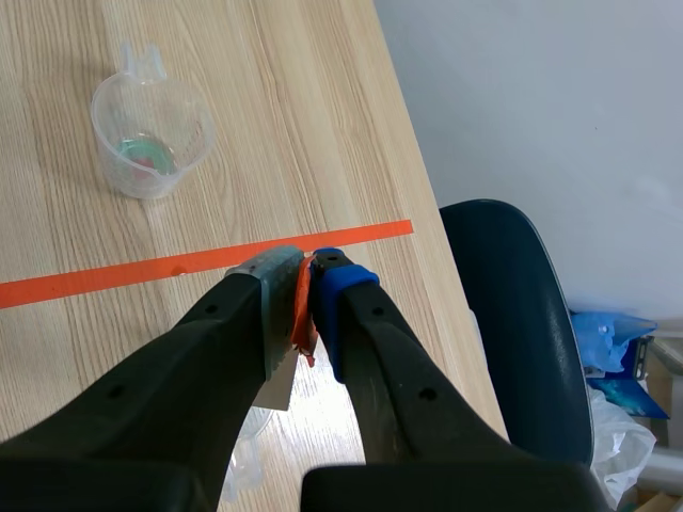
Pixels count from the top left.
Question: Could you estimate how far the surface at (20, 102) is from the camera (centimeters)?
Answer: Looks like 36.5 cm.

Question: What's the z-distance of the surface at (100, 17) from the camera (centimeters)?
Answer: Roughly 42.1 cm.

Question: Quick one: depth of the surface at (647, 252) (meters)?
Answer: 1.373 m, roughly.

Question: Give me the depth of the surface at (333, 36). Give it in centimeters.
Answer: About 59.4 cm from the camera.

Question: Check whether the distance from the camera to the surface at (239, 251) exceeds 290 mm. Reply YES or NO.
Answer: YES

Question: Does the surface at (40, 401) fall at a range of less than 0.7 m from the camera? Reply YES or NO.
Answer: YES

